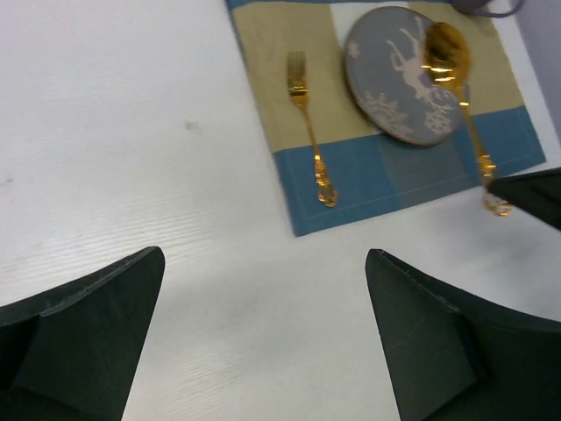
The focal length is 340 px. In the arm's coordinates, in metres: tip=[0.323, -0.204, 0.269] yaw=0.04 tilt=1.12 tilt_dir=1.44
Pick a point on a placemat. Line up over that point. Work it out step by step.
Placemat: at (380, 174)
Where the gripper would land: (199, 274)
Offset right in the picture ≈ 0.235 m
Offset up in the picture ≈ 0.137 m
Picture right, in the arm's axes = (cos(yaw), sin(yaw)) = (cos(0.04), sin(0.04)) = (0.999, 0.040)
Picture up, in the arm's axes = (-sin(yaw), cos(yaw)) = (-0.040, 0.999)
Move = offset right × picture right + offset up × picture up = 0.235 × (0.999, 0.040) + 0.137 × (-0.040, 0.999) = (0.229, 0.146) m
Target = tip + move = (0.323, -0.204) + (0.229, 0.146) = (0.552, -0.058) m
Length of the move = √(0.229² + 0.146²) = 0.272 m
Lined up before the move (within 0.02 m)? 0.272 ≥ 0.02, so no
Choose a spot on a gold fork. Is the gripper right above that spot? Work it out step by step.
Gold fork: at (299, 92)
Where the gripper would land: (199, 274)
Offset right in the picture ≈ 0.113 m
Offset up in the picture ≈ 0.234 m
Picture right, in the arm's axes = (cos(yaw), sin(yaw)) = (cos(0.04), sin(0.04)) = (0.999, 0.040)
Picture up, in the arm's axes = (-sin(yaw), cos(yaw)) = (-0.040, 0.999)
Move = offset right × picture right + offset up × picture up = 0.113 × (0.999, 0.040) + 0.234 × (-0.040, 0.999) = (0.104, 0.238) m
Target = tip + move = (0.323, -0.204) + (0.104, 0.238) = (0.427, 0.034) m
Length of the move = √(0.104² + 0.238²) = 0.260 m
Lined up (within 0.02 m)? 0.260 ≥ 0.02, so no
